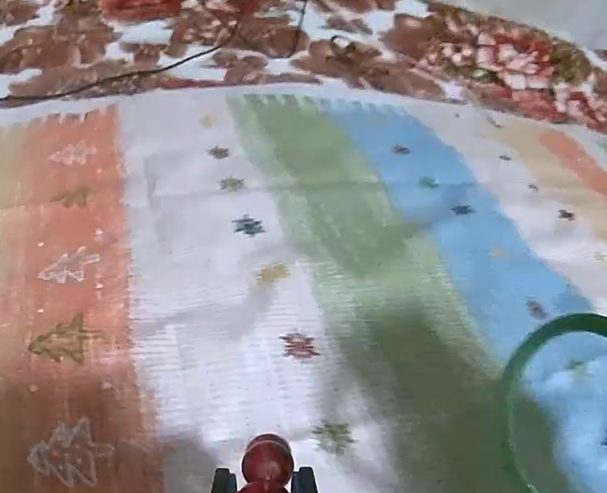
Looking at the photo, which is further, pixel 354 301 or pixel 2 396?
pixel 354 301

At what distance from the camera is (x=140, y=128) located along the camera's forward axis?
1.514 ft

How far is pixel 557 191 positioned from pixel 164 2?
0.673 m

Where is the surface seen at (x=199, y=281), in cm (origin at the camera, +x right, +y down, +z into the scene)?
(-6.5, 2.1, 30.7)

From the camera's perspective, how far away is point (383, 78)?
69.5 cm

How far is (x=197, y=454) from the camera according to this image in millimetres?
215

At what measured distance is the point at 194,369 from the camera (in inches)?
9.97

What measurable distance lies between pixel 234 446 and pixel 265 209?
20.3cm

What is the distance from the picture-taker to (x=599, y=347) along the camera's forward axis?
0.328m

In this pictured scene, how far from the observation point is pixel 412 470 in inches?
9.02

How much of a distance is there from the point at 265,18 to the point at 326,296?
624 millimetres

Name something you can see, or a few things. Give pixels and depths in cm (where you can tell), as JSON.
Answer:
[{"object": "bangle", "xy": [519, 434]}, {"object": "cloth", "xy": [173, 220], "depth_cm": 35.3}]

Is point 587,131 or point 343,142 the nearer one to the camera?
point 343,142

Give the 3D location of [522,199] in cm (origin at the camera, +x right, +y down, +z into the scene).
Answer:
(22.7, -5.8, 48.4)

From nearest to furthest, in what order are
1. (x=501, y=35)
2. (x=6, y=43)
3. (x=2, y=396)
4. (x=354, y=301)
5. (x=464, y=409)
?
(x=2, y=396) < (x=464, y=409) < (x=354, y=301) < (x=6, y=43) < (x=501, y=35)

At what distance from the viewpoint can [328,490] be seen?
0.213 meters

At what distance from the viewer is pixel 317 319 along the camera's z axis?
300 millimetres

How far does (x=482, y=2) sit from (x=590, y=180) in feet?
1.932
